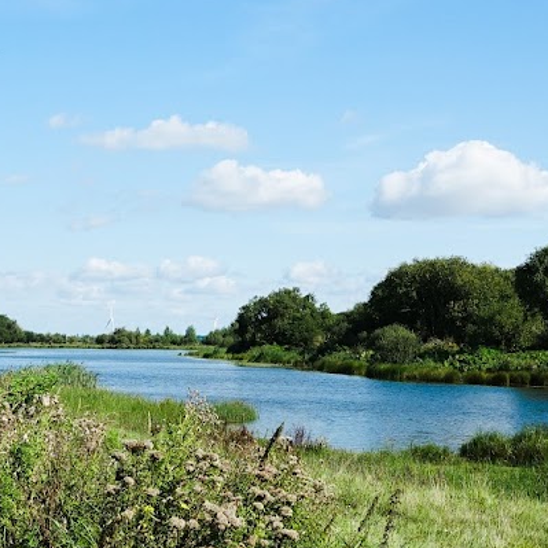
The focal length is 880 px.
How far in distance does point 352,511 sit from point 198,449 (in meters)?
4.83

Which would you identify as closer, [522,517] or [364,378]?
[522,517]

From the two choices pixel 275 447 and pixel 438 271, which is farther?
pixel 438 271

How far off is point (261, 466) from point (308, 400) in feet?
106

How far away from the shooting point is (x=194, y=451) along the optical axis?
4.79 meters

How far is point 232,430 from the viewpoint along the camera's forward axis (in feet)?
44.1

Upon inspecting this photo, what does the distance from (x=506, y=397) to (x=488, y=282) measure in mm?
32622

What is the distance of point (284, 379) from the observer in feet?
176

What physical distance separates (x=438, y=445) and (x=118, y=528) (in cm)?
1819

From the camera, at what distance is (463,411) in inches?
1321

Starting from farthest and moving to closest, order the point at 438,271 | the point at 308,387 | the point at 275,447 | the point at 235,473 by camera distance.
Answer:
the point at 438,271, the point at 308,387, the point at 275,447, the point at 235,473

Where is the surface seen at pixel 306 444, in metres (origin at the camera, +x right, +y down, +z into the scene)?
(0.68, 3.52, 18.17)

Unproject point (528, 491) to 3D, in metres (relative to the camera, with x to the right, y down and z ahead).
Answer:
(4.05, 3.50, 14.41)

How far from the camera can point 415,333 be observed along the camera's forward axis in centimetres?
7243

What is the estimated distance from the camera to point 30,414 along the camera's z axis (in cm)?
679

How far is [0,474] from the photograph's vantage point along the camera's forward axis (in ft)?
13.3

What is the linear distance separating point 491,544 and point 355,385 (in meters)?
40.4

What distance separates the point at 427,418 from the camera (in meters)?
30.4

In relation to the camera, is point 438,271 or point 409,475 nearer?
point 409,475

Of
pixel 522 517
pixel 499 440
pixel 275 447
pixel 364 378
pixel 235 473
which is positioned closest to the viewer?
pixel 235 473

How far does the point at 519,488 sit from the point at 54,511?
11755 millimetres

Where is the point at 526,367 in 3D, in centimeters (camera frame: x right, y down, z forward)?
(1508, 571, 5467)

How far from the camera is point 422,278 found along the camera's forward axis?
75.7m
